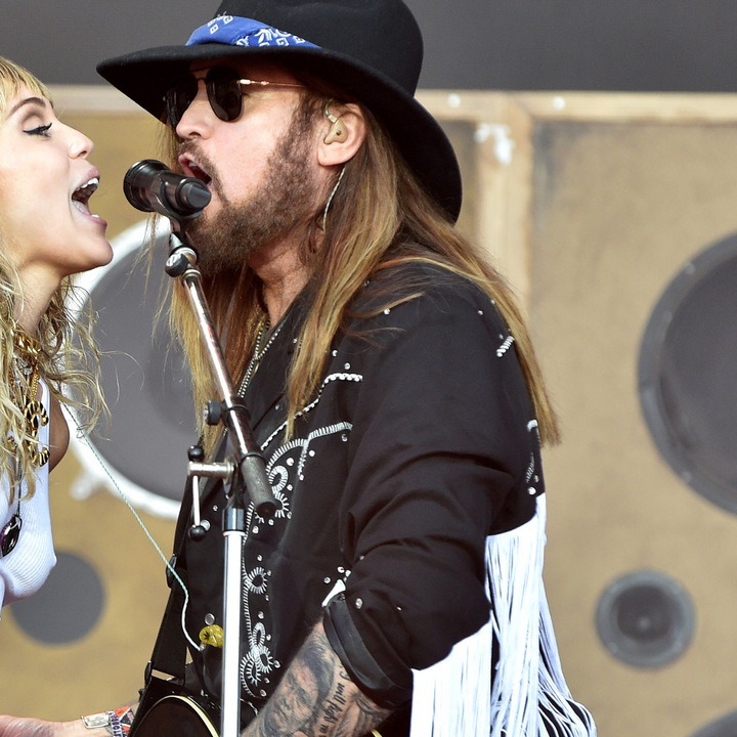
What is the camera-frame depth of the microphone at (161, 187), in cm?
969.8
